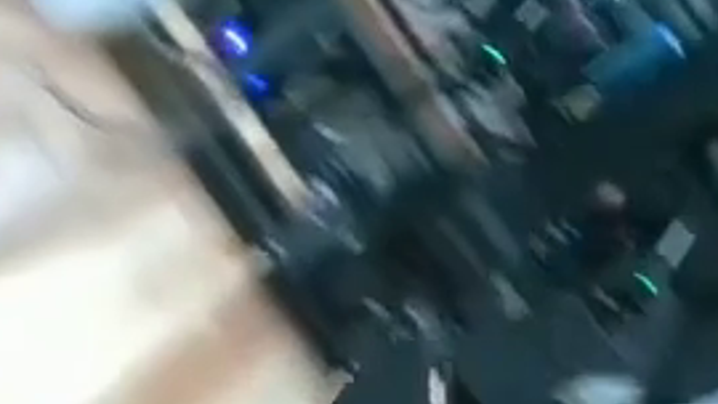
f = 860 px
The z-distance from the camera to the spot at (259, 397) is 51.9 cm.
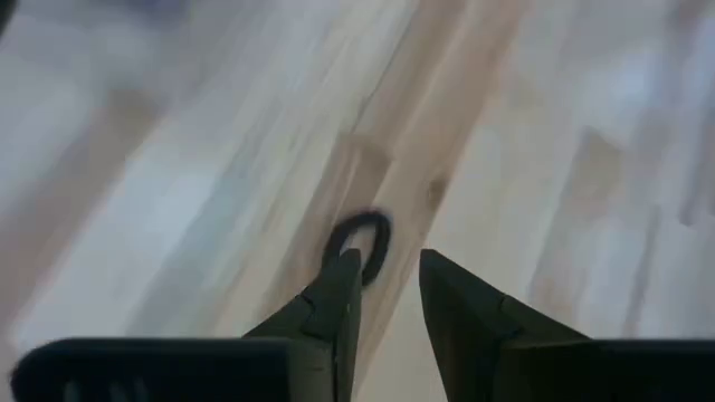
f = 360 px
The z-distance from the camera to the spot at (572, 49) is 31.3 cm.
